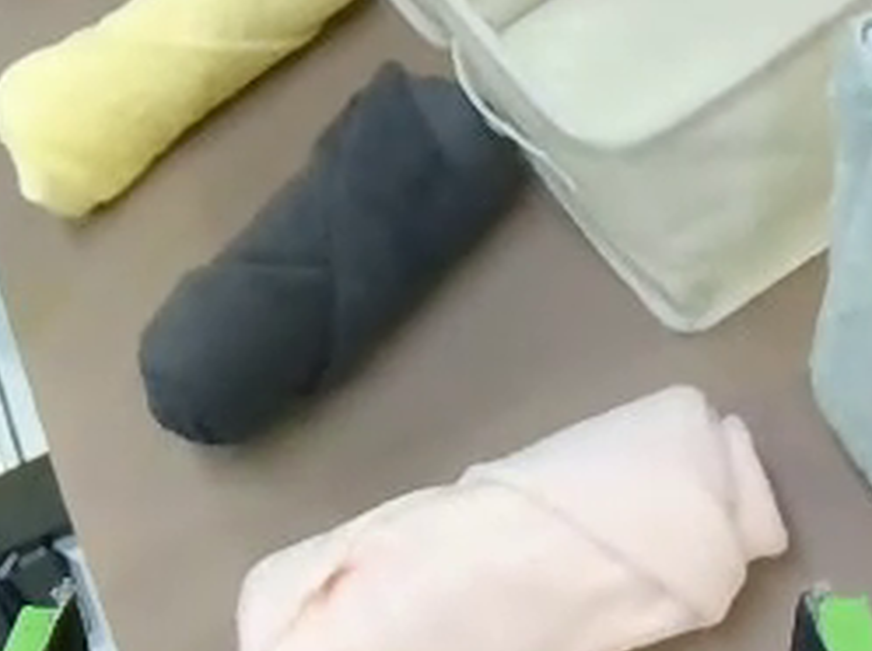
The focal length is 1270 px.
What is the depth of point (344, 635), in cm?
46.5
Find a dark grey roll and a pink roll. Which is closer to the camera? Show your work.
Dark grey roll: pixel (400, 187), depth ≈ 57.0 cm
Pink roll: pixel (597, 544), depth ≈ 44.4 cm
Comparison: 44.4 < 57.0
Answer: pink roll
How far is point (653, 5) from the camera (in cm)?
63.8
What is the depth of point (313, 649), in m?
0.466
